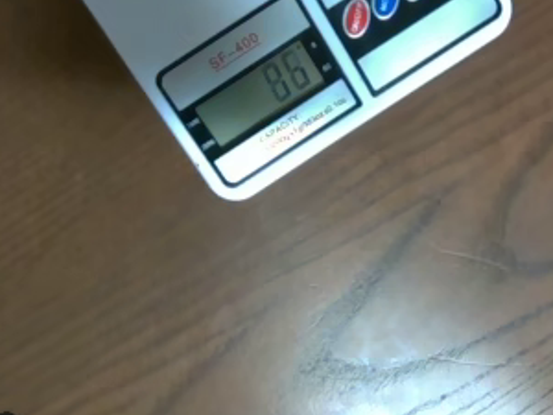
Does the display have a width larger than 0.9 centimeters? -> yes
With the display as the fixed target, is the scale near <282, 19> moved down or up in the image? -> down
